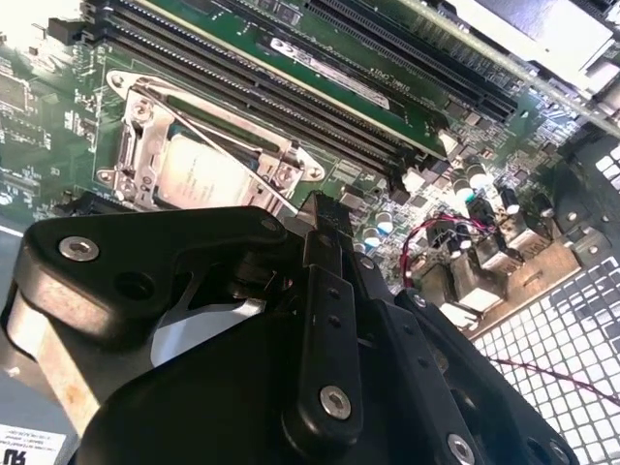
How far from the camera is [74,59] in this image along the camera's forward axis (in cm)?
15.8

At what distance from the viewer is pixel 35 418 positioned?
0.17 meters

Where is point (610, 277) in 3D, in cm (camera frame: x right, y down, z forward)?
(12.3, 1.9, 15.5)

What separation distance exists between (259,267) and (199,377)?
0.152ft

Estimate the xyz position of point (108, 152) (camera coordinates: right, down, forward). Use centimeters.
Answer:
(-9.9, -3.9, 18.8)

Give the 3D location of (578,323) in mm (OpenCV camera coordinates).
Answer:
(114, 38, 160)

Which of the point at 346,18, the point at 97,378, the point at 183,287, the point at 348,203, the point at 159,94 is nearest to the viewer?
the point at 97,378

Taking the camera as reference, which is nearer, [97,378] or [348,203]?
[97,378]

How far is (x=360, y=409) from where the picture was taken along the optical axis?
64mm

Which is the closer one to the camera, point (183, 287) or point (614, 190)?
point (183, 287)

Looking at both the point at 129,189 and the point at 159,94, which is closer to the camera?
the point at 159,94

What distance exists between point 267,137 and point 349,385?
0.13m

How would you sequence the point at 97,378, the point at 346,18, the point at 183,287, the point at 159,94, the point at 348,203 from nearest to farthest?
the point at 97,378, the point at 183,287, the point at 346,18, the point at 159,94, the point at 348,203

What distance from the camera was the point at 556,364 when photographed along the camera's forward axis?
162mm

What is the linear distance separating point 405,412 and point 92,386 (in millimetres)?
54

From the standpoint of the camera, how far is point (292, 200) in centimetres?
19.5

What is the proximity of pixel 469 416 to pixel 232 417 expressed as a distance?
0.196 ft

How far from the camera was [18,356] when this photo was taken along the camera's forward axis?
75 mm

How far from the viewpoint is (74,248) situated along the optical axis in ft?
0.23

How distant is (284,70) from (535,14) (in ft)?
0.25

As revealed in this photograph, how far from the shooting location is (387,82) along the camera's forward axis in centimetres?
15.3

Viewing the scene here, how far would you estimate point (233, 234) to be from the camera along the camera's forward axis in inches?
3.88

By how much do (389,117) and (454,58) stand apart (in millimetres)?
36
